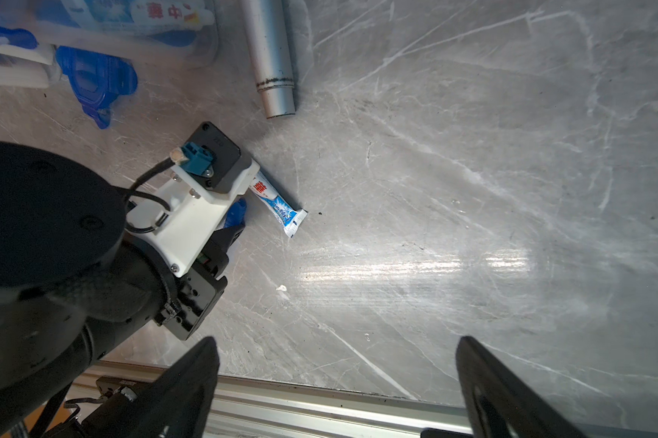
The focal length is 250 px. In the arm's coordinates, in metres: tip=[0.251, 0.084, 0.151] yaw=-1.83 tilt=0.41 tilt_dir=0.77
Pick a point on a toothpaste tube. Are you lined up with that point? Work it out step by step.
Toothpaste tube: pixel (290, 218)
Going straight down, the gripper lands at: (394, 226)
Gap right in the picture ~ -0.096 m
Gap up in the picture ~ -0.001 m
Picture right, in the arm's axes = (cos(yaw), sin(yaw)) = (cos(-1.83), sin(-1.83)) = (-0.256, -0.967)
Picture up, in the arm's axes = (-sin(yaw), cos(yaw)) = (0.967, -0.256)
Move = gap right * picture right + gap up * picture up = -0.096 * (-0.256, -0.967) + (-0.001) * (0.967, -0.256) = (0.024, 0.093) m
Target = tip + move = (0.251, 0.084) + (0.024, 0.093) = (0.275, 0.177) m
Distance to move = sqrt(0.024**2 + 0.093**2) = 0.096 m
Lined up (within 0.02 m)? 0.096 >= 0.02, so no
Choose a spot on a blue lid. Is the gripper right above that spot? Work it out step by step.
Blue lid: pixel (103, 77)
Going straight down, the gripper lands at: (394, 226)
Gap right in the picture ~ -0.323 m
Gap up in the picture ~ 0.127 m
Picture right, in the arm's axes = (cos(yaw), sin(yaw)) = (cos(-1.83), sin(-1.83)) = (-0.256, -0.967)
Picture up, in the arm's axes = (-sin(yaw), cos(yaw)) = (0.967, -0.256)
Move = gap right * picture right + gap up * picture up = -0.323 * (-0.256, -0.967) + 0.127 * (0.967, -0.256) = (0.205, 0.280) m
Target = tip + move = (0.251, 0.084) + (0.205, 0.280) = (0.456, 0.364) m
Distance to move = sqrt(0.205**2 + 0.280**2) = 0.347 m
Lined up (within 0.02 m)? 0.347 >= 0.02, so no
